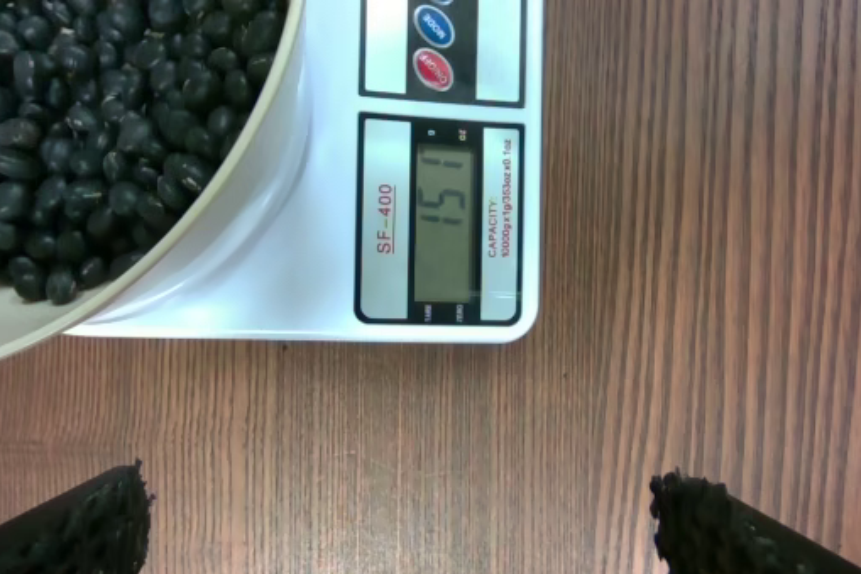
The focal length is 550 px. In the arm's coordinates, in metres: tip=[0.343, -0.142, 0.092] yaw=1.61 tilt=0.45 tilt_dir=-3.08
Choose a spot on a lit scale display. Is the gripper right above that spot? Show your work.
Lit scale display: pixel (445, 212)
Where the gripper would land: (416, 396)
Gap right in the image: about 0.010 m
Gap up in the image: about 0.064 m
Image right, in the arm's axes = (cos(yaw), sin(yaw)) = (cos(1.61), sin(1.61)) = (-0.039, 0.999)
Image up, in the arm's axes = (-sin(yaw), cos(yaw)) = (-0.999, -0.039)
Move = gap right * image right + gap up * image up = 0.010 * (-0.039, 0.999) + 0.064 * (-0.999, -0.039) = (-0.064, 0.007) m
Target = tip + move = (0.343, -0.142) + (-0.064, 0.007) = (0.279, -0.135) m
Distance to move = sqrt((-0.064)^2 + 0.007^2) = 0.064 m
Lined up (within 0.02 m)? 0.064 >= 0.02, so no
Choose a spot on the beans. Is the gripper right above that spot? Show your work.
Beans: pixel (43, 119)
Where the gripper would land: (416, 396)
Gap right in the image: about -0.098 m
Gap up in the image: about 0.081 m
Image right, in the arm's axes = (cos(yaw), sin(yaw)) = (cos(1.61), sin(1.61)) = (-0.039, 0.999)
Image up, in the arm's axes = (-sin(yaw), cos(yaw)) = (-0.999, -0.039)
Move = gap right * image right + gap up * image up = -0.098 * (-0.039, 0.999) + 0.081 * (-0.999, -0.039) = (-0.077, -0.101) m
Target = tip + move = (0.343, -0.142) + (-0.077, -0.101) = (0.266, -0.243) m
Distance to move = sqrt((-0.077)^2 + (-0.101)^2) = 0.127 m
Lined up (within 0.02 m)? 0.127 >= 0.02, so no
